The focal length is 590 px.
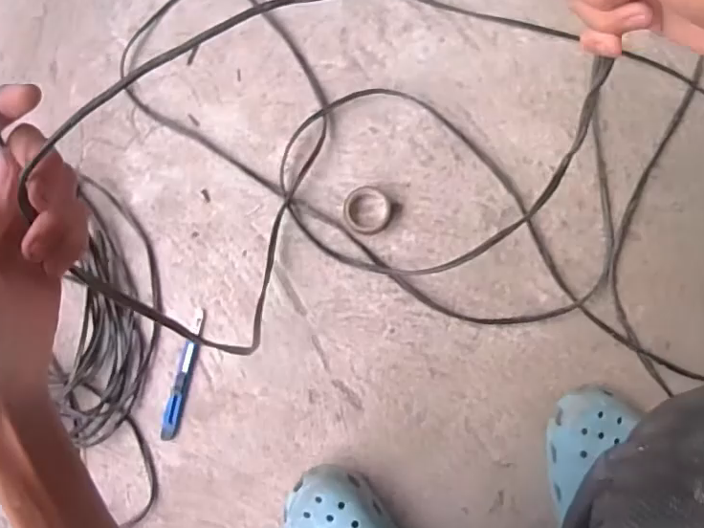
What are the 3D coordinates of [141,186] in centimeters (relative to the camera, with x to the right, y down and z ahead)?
(-26.1, -9.4, 68.9)

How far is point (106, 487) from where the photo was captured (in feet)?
2.109

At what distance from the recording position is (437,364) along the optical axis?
0.626 m

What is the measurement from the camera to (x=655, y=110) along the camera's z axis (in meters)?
0.633

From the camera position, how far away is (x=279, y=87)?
0.689 meters

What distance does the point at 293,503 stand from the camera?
0.575m

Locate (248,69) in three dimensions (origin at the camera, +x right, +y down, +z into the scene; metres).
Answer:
(-0.135, -0.237, 0.697)

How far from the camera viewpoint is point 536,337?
2.015 feet

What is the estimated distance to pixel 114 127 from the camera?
27.76 inches

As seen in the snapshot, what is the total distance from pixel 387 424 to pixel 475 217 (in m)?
0.248

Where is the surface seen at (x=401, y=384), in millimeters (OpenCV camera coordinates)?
(52, 130, 628)

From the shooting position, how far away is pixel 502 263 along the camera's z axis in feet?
2.077

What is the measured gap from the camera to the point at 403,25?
0.687m

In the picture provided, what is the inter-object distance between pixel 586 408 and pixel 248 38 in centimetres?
58.9
